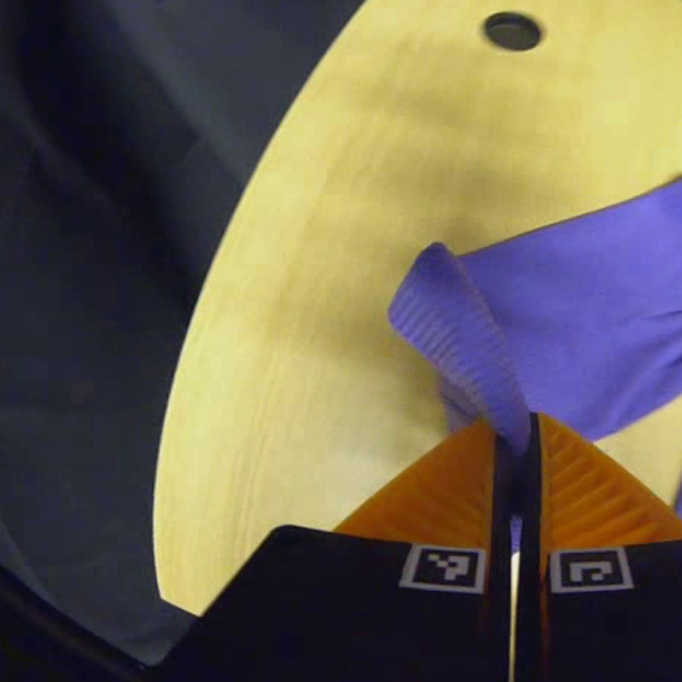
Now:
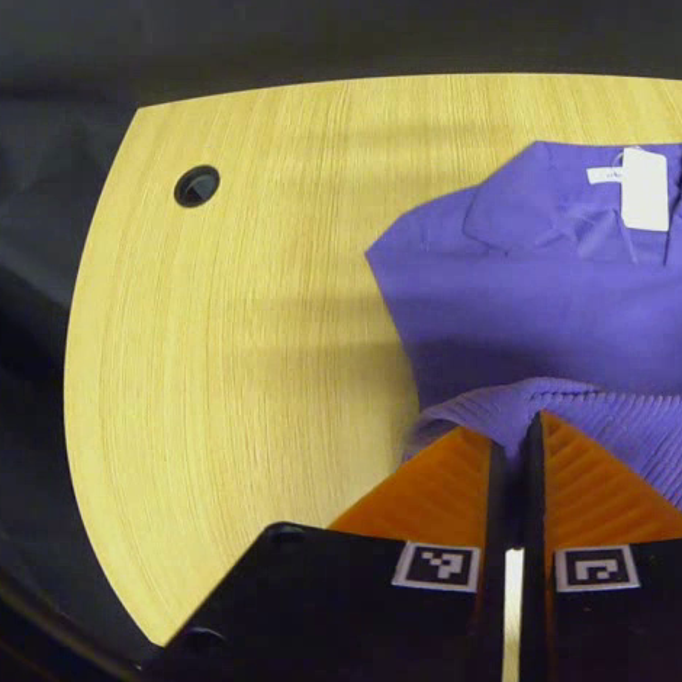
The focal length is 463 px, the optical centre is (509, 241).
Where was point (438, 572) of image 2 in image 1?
on the gripper
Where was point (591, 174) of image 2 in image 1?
out of view
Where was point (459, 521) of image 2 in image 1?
on the gripper
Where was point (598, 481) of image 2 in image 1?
on the gripper
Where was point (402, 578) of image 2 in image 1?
on the gripper
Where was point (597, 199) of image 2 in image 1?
out of view
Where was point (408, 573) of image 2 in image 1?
on the gripper
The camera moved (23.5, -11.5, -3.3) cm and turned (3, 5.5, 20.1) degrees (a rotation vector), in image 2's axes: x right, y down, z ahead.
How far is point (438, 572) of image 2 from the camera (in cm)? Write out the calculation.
In image 1: it moves with the camera, so can't triangulate
Estimated depth ≈ 6.4 cm
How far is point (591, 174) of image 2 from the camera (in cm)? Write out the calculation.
In image 1: out of view, so can't triangulate
Estimated depth ≈ 44.4 cm
